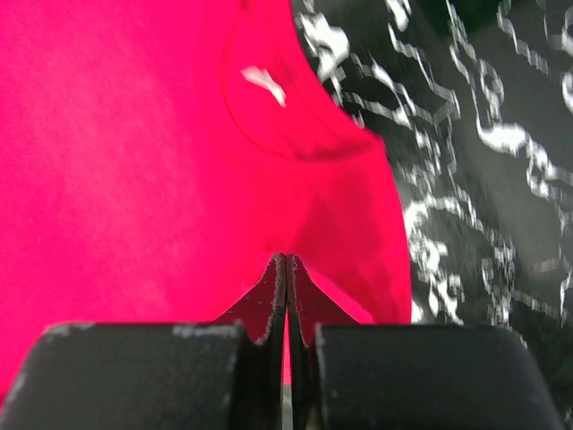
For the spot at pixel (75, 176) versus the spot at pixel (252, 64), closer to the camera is the spot at pixel (252, 64).
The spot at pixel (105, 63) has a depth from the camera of 27.5 cm.
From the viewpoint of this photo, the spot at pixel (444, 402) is 3.0 cm away.
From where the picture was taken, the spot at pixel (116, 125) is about 28.3 cm away.
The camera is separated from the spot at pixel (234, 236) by 28.2 cm.
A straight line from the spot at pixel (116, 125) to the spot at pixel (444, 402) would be 31.1 cm long.
